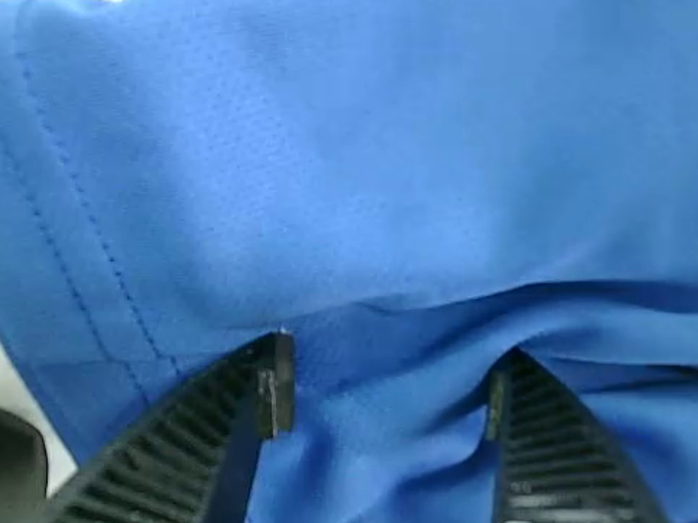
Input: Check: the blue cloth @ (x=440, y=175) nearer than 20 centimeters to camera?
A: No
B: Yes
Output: B
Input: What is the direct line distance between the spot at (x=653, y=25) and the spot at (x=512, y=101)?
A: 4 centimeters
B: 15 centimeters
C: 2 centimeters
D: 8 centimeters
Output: C
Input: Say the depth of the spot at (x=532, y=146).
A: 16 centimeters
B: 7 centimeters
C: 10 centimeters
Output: C
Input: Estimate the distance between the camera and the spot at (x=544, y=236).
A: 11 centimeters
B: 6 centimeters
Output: A
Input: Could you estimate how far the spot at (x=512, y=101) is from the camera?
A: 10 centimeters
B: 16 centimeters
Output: A
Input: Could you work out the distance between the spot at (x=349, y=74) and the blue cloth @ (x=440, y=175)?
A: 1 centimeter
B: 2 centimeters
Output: B
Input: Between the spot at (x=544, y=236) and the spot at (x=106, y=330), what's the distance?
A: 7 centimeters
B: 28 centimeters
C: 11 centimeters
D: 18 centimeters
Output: A
